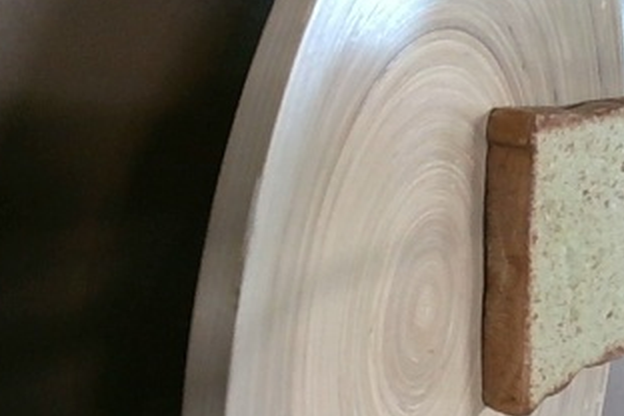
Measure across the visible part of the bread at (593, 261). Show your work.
Real span ≈ 10.7 cm
Opposite edges: (592, 364), (597, 102)
Span in pixels = √((597 - 592)² + (364 - 102)²) = 262 px
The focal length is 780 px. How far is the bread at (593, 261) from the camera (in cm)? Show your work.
Depth = focal length × real span / span in pixels = 780 × 10.7 / 262 = 31.9 cm
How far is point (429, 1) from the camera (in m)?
0.208
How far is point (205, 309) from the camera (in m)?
0.111
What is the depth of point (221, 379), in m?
0.109
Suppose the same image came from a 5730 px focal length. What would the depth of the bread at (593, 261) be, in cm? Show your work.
Depth = focal length × real span / span in pixels = 5730 × 10.7 / 262 = 234.0 cm
